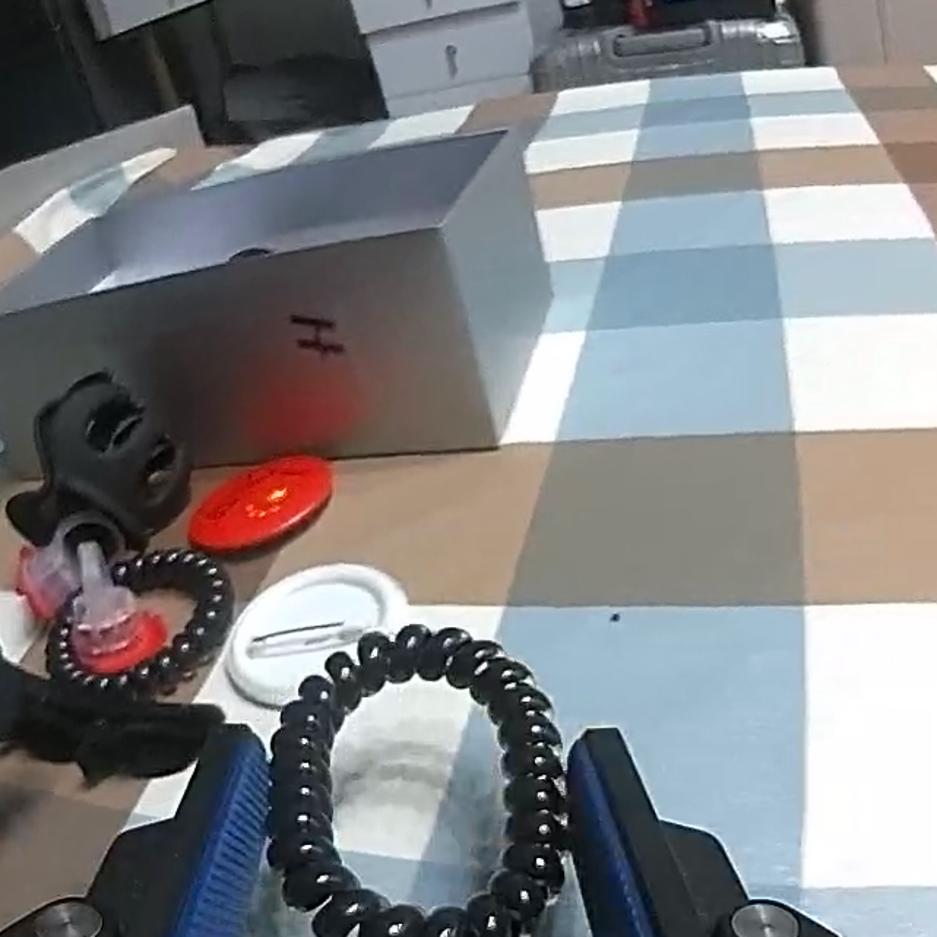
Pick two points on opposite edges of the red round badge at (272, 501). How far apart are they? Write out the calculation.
True size: about 4.2 cm
Edges: (189, 537), (333, 476)
Apparent size = sqrt((333 - 189)^2 + (537 - 476)^2) = 156 px
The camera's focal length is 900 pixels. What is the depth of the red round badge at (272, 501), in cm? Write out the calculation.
Distance from the camera = focal length * true size / apparent size = 900 * 4.2 / 156 = 24.2 cm
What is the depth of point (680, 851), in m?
0.085
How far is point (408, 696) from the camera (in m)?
0.180
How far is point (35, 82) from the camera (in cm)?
182.8
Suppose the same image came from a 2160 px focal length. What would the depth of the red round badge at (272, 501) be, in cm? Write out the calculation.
Distance from the camera = focal length * true size / apparent size = 2160 * 4.2 / 156 = 58.2 cm
